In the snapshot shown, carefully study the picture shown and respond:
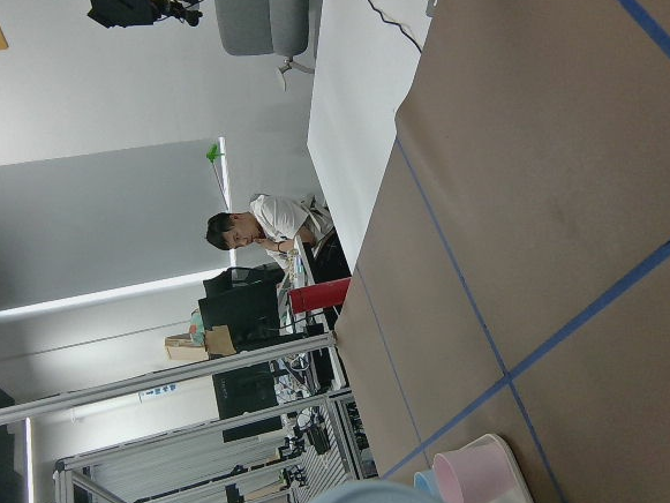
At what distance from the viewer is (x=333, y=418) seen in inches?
77.36

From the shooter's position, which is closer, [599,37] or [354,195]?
[599,37]

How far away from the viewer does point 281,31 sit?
253.7 cm

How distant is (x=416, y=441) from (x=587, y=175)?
0.701 metres

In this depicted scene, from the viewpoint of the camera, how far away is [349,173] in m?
1.420

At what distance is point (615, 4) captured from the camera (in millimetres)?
391

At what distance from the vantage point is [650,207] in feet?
1.295

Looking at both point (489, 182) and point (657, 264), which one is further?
point (489, 182)

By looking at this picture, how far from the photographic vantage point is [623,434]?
1.538ft

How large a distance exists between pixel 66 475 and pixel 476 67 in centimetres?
184.0

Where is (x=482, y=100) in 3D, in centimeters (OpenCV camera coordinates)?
(16.2, -16.6, 58.2)

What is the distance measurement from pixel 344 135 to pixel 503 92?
0.894 meters

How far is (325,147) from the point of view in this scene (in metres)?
1.606

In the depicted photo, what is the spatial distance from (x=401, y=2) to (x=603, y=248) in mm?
681

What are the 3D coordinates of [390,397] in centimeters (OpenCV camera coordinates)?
(11.6, 30.6, 111.6)

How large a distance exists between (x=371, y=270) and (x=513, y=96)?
1.930 ft

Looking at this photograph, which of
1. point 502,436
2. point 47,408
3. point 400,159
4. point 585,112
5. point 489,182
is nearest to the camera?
point 585,112

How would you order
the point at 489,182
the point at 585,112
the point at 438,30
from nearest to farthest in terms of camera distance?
the point at 585,112 < the point at 489,182 < the point at 438,30

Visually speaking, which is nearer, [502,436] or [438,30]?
[438,30]

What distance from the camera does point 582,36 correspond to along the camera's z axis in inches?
16.79

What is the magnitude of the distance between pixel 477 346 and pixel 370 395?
611 millimetres

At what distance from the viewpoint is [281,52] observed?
8.555 ft

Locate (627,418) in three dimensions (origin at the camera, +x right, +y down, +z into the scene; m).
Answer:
(0.256, 0.146, 0.459)
